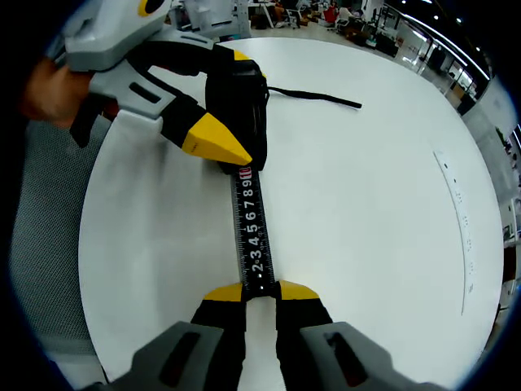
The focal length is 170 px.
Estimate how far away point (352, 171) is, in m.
0.159
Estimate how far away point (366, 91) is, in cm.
21.9
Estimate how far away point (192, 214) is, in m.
0.148
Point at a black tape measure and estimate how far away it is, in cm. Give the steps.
Pixel: (254, 252)
Endpoints: (236, 234), (266, 230)
Span in pixels = sqrt((266 - 236)**2 + (234 - 230)**2) = 30 px
True span ~ 2.3 cm
Distance = focal length * true span / span in pixels = 170 * 2.3 / 30 = 13.0 cm
